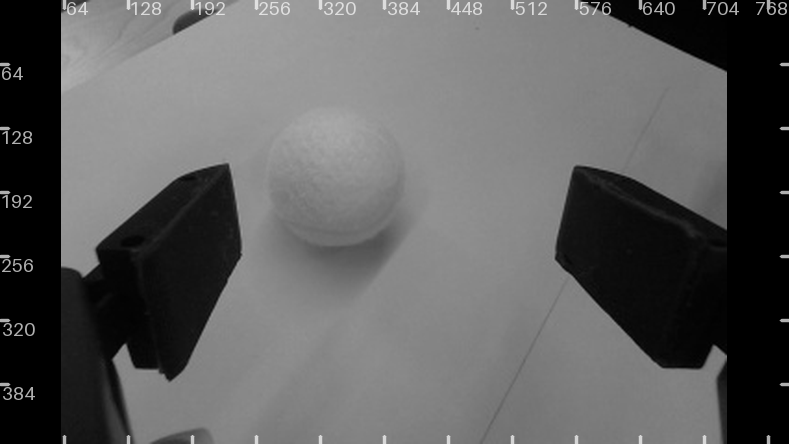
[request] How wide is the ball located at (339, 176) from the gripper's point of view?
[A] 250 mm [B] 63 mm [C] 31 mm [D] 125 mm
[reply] [B] 63 mm
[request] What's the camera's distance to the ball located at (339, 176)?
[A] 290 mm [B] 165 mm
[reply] [B] 165 mm
